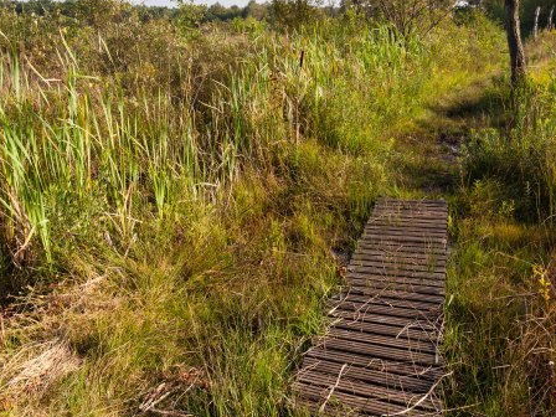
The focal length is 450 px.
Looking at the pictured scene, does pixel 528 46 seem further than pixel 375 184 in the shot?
Yes

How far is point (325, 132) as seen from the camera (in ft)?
15.2

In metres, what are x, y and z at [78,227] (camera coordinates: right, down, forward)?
(-1.13, 0.11, 2.43)

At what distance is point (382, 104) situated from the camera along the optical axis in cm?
582

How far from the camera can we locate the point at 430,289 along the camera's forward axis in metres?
2.67

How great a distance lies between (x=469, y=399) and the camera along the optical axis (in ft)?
6.37

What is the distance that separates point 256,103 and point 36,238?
2.45 metres

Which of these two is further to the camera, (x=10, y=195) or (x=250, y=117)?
(x=250, y=117)

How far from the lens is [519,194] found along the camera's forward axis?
3768 millimetres

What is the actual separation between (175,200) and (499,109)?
199 inches

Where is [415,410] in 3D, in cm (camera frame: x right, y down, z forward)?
(52, 78, 190)

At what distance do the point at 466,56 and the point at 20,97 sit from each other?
381 inches

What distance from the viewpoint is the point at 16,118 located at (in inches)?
103

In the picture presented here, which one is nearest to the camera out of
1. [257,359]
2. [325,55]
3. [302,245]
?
[257,359]

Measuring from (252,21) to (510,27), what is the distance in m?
4.18

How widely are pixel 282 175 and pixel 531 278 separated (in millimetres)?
2012

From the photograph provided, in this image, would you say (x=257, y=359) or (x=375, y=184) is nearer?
(x=257, y=359)

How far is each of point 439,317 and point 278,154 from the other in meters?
2.13

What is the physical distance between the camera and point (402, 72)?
7.06 metres

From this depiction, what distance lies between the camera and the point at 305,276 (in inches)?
109

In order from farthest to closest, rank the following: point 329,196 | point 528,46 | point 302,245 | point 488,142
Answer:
point 528,46 > point 488,142 > point 329,196 > point 302,245

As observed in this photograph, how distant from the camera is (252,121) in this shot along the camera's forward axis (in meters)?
4.08

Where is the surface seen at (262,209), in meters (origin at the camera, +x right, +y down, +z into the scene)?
(-0.14, -0.01, 3.52)
